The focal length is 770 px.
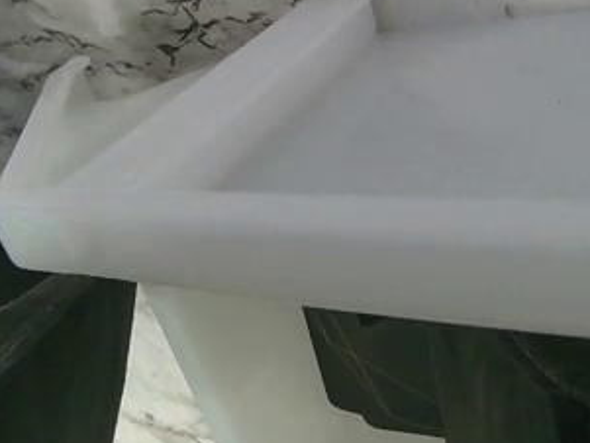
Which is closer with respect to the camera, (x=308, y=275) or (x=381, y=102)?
(x=308, y=275)

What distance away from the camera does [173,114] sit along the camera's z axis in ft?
0.383

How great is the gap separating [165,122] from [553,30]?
6.4 cm

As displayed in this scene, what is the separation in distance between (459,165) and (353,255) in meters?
0.021

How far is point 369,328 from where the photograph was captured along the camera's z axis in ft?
0.591

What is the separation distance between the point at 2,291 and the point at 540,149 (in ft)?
0.491

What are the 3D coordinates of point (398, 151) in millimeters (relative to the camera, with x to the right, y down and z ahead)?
(14, -9, 100)

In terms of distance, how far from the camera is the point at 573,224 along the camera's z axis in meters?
0.069

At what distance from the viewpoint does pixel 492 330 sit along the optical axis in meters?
0.093

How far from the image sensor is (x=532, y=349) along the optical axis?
0.088 metres

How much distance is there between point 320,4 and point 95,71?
0.074m

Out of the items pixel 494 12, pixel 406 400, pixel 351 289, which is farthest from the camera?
pixel 406 400

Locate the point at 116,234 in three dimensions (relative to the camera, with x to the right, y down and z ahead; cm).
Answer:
(-2.2, 0.1, 9.7)

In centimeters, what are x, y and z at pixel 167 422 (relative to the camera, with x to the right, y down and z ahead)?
(-4.5, 7.0, 27.9)

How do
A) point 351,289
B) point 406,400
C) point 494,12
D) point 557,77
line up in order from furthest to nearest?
point 406,400 → point 494,12 → point 557,77 → point 351,289

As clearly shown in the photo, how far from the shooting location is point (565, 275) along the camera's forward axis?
0.071 meters

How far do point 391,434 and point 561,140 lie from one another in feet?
0.416

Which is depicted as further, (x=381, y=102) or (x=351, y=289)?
(x=381, y=102)

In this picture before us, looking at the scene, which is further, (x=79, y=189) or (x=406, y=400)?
(x=406, y=400)

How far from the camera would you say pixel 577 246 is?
69 millimetres

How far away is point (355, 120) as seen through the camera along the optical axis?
11.3 cm

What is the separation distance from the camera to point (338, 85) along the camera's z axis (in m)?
0.127

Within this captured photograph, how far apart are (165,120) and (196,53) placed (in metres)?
0.061
